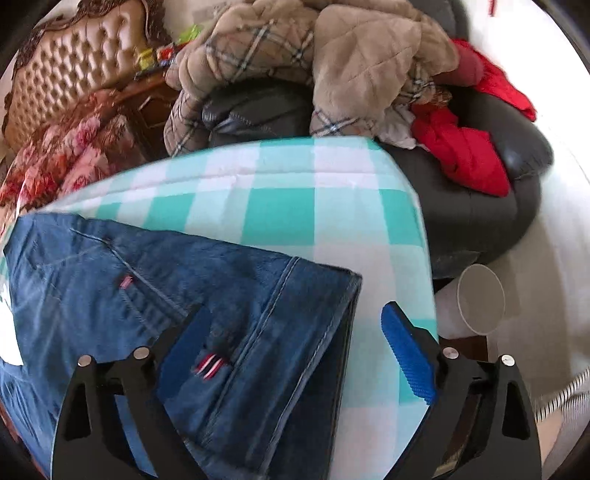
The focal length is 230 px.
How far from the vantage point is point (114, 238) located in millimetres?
180

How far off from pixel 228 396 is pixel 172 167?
240mm

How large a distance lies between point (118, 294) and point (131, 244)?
0.049 m

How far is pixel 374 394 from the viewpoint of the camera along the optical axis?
11.8 centimetres

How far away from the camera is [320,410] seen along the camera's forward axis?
0.356ft

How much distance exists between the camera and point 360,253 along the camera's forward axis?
0.163 metres

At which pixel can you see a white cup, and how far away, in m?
[479, 299], 0.558 m

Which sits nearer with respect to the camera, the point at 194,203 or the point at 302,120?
the point at 194,203

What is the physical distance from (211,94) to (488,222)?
64.2 centimetres

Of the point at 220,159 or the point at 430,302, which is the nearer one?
the point at 430,302

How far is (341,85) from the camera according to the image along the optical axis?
305mm

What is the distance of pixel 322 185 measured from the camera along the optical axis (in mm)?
194

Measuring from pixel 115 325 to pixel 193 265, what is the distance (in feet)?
0.309

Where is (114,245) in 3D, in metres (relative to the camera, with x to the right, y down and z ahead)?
(-0.183, 0.001, 0.174)

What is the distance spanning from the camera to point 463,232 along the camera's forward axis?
43.3 centimetres

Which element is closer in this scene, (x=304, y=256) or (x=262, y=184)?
(x=304, y=256)

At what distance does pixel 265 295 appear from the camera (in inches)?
5.51

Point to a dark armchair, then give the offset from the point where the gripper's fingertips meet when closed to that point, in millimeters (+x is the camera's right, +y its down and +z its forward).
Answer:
(479, 206), offset (397, -121, 250)

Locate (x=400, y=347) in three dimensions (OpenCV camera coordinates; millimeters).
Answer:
(44, 44, 84)
